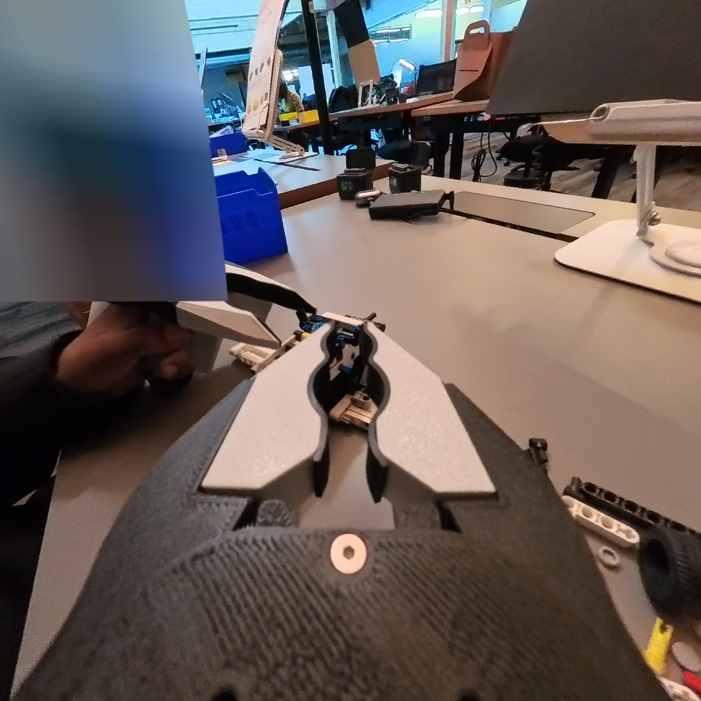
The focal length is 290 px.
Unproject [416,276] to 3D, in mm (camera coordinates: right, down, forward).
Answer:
(84, -94, 374)

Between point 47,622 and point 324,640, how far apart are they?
0.22 meters

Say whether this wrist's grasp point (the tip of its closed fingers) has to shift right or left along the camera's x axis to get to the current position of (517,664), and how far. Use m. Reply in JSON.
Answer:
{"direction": "right", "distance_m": 0.022}

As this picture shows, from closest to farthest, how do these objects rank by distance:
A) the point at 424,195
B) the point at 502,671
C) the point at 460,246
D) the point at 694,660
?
the point at 502,671 < the point at 694,660 < the point at 460,246 < the point at 424,195

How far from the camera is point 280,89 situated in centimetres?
401.4

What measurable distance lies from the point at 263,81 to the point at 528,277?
118.1 cm

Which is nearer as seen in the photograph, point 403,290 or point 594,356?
point 594,356

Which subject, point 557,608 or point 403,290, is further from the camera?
point 403,290

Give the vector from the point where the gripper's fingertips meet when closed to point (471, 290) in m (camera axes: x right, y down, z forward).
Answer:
(0.136, -0.053, 0.178)

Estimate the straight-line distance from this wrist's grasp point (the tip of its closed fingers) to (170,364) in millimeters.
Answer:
171

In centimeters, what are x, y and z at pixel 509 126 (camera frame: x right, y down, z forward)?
(86.9, -122.9, 161.1)

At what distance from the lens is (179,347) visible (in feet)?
0.75

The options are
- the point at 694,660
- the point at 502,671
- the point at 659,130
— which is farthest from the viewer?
the point at 659,130

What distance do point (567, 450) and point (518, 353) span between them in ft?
0.29

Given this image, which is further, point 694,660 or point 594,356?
point 594,356

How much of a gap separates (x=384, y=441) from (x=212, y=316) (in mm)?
147

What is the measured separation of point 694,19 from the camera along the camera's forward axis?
213mm

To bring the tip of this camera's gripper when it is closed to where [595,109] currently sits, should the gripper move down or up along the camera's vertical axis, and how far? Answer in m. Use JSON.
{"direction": "up", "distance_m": 0.193}

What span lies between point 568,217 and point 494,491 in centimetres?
53.4

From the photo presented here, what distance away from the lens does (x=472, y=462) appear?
6.9 centimetres

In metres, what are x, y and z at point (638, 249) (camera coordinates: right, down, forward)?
(0.331, -0.116, 0.338)

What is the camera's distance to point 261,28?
3.406 feet

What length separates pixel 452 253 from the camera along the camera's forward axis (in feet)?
1.33

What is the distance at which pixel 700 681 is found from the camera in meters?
0.11

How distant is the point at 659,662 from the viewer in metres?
0.11

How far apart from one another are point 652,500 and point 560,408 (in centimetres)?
6.4

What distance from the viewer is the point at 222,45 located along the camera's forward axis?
4648 millimetres
